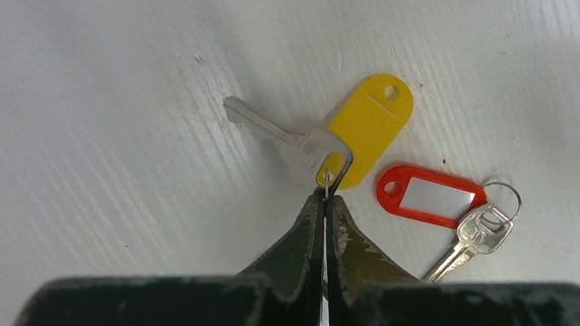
Input: Left or right: which direction should I push the red-tagged key located at (411, 191) to close its gap with the photo's centre line?
Output: Left
Input: If the photo is rotated 90 degrees clockwise, which ends up farther right: the yellow tag located at (373, 115) or the red-tagged key located at (411, 191)?
Output: The yellow tag
Input: On a centred gripper, which side is a bumper pad against the red-tagged key located at (411, 191) least needed, left or right?
Output: Left
